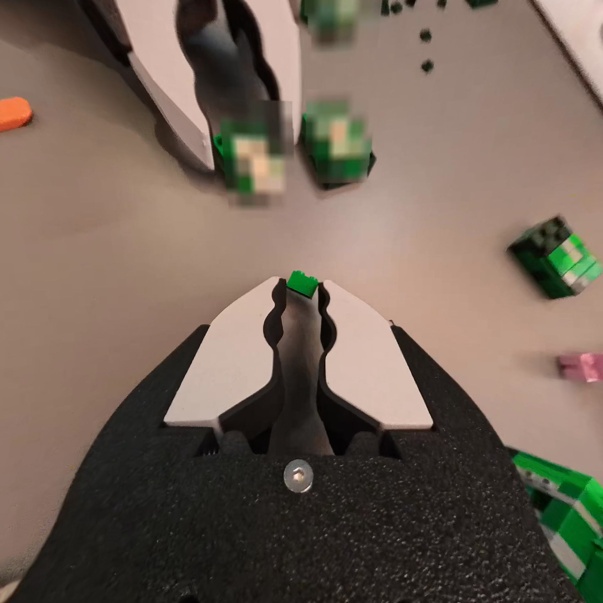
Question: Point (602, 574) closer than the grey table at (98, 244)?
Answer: Yes

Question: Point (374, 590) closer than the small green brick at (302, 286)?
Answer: Yes

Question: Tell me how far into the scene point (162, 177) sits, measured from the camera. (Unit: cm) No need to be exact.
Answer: 16 centimeters from the camera.

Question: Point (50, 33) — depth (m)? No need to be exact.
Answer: That's 0.17 meters.

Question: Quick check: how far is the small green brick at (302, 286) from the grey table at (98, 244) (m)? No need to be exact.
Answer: Somewhere around 0.12 meters.

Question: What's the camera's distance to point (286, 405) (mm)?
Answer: The depth is 143 millimeters.

